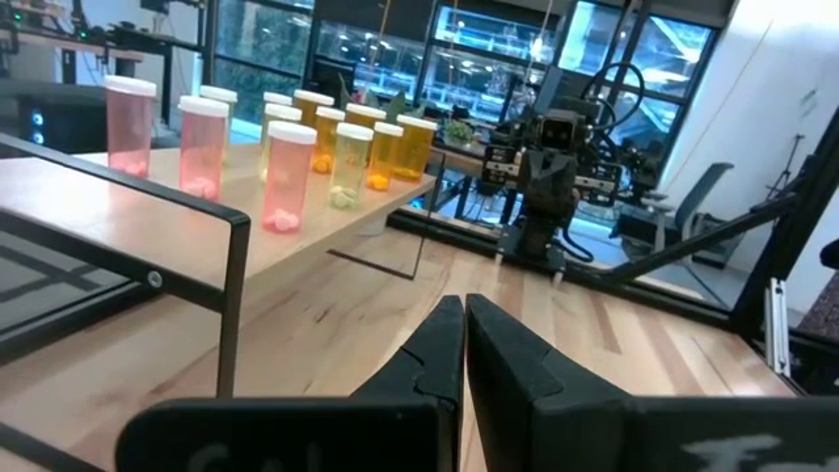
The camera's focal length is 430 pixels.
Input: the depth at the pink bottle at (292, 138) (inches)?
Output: 9.2 in
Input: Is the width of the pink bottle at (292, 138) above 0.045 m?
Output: no
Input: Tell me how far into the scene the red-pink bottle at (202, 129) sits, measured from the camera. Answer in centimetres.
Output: 25.5 cm
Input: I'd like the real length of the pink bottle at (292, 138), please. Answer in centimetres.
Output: 6.4 cm
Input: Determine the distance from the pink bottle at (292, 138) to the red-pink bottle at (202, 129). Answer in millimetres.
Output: 66 mm
